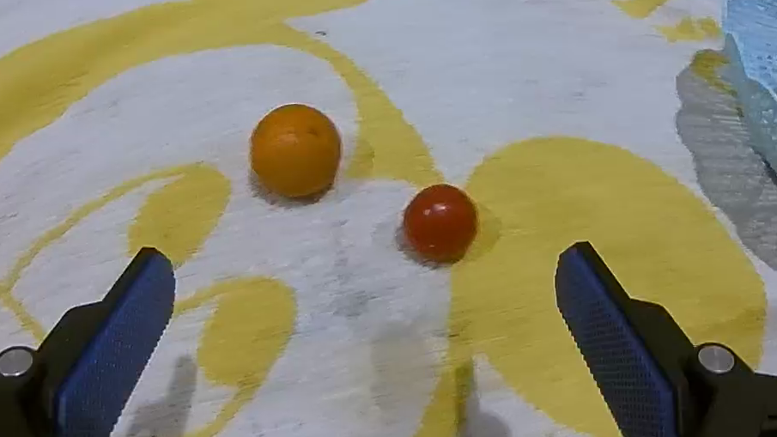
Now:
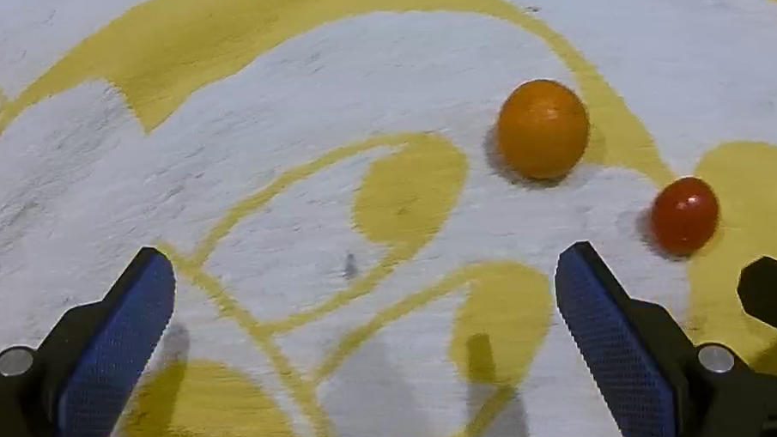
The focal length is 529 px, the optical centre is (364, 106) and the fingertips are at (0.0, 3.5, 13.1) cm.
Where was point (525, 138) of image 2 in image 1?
[268, 162]
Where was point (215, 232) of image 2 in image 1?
[21, 262]
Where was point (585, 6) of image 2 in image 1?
[380, 22]
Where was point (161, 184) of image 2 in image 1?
out of view
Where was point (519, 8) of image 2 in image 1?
[307, 33]
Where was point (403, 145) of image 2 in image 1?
[176, 176]
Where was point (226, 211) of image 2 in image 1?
[30, 244]
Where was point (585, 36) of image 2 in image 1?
[371, 53]
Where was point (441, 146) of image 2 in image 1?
[209, 174]
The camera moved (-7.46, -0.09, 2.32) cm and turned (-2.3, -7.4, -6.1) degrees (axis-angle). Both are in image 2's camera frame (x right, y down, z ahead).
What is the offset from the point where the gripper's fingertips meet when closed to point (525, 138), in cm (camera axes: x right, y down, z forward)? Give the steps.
Same point in image 1: (268, 162)
Lens distortion: small
Corrected for the turn = (268, 162) rotated by (2.3, 7.4, 6.1) degrees = (333, 133)
Parallax in x = 333 − 525 = -192 px
Pixels from centre = 333 − 364 = -31 px
Depth = (focal length × move right − pixels from centre × move ahead) / parallax = (529 × (-7.46) − (-31) × 2.32) / (-192) = (-3946.34 − (-71.92)) / (-192) = -3874.42 / (-192) = 20.2 cm
Right of the camera ≈ 6.4 cm
Down from the camera ≈ 1.3 cm
Offset = (right, down, depth) − fingertips = (6.4, 1.3, 20.2) − (0.0, 3.5, 13.1) = (6.4, -2.2, 7.1) cm
Is that point where the fingertips would close? no
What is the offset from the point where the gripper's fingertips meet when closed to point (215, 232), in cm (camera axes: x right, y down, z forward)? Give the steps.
Same point in image 1: (21, 262)
Lens distortion: too large to triangulate
Depth by eye ≈ 18.3 cm
Right of the camera ≈ -5.4 cm
Down from the camera ≈ 4.6 cm
Offset = (right, down, depth) − fingertips = (-5.4, 4.6, 18.3) − (0.0, 3.5, 13.1) = (-5.4, 1.1, 5.2) cm
Is that point where the fingertips would close? no
